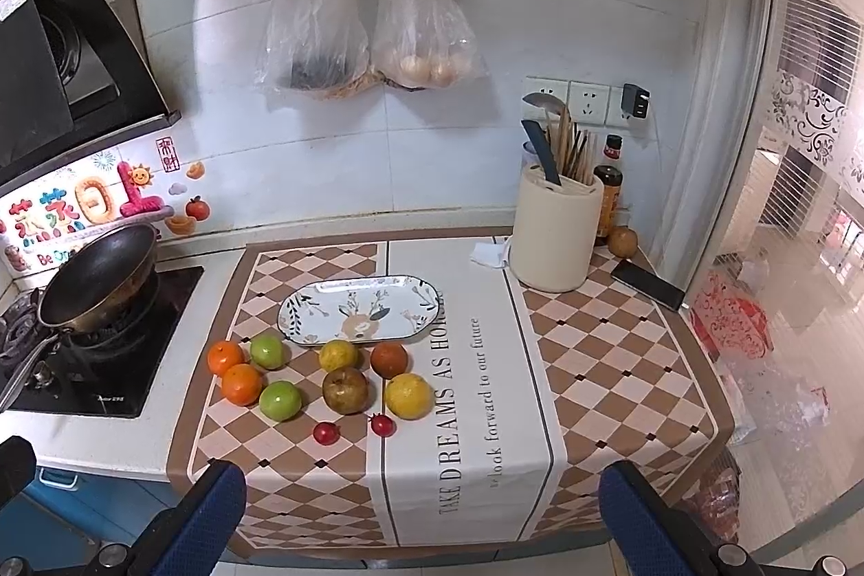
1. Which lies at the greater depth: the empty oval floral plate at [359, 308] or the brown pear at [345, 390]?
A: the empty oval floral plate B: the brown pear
A
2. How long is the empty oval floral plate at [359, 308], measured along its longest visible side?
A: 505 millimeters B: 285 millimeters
B
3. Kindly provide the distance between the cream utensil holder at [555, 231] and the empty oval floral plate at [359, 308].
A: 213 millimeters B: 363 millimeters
B
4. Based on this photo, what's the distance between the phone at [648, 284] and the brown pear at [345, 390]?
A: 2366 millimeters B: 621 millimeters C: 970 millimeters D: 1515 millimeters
B
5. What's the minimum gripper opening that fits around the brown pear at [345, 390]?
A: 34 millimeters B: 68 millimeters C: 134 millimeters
B
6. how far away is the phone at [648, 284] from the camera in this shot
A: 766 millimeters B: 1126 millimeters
A
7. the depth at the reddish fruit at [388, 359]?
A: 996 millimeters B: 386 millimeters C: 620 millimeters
C
